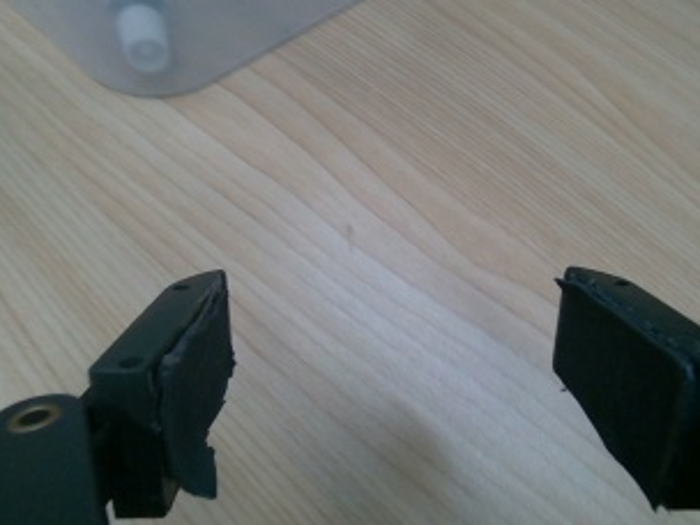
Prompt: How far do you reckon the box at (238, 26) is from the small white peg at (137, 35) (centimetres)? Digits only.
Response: 4.6

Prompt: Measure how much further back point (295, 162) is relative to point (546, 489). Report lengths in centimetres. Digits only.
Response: 3.6

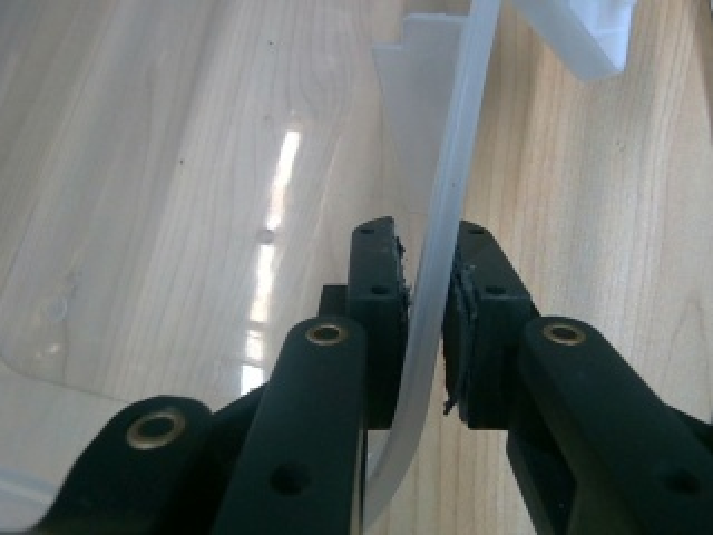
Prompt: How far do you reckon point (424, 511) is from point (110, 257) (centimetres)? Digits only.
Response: 15.4

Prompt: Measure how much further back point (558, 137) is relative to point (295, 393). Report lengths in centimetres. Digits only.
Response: 11.6

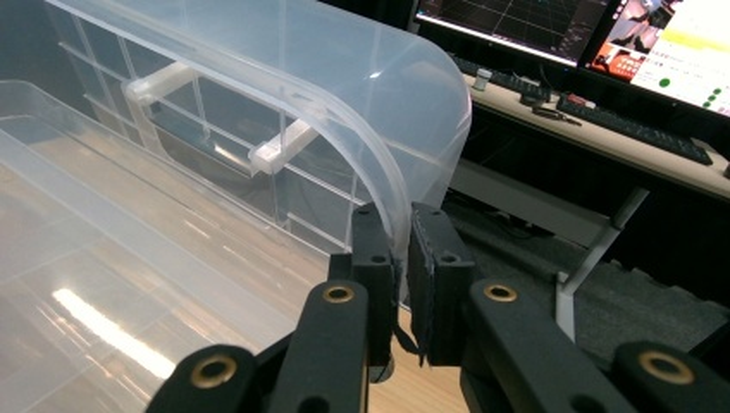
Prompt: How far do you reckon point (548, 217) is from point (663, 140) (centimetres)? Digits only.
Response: 50.2

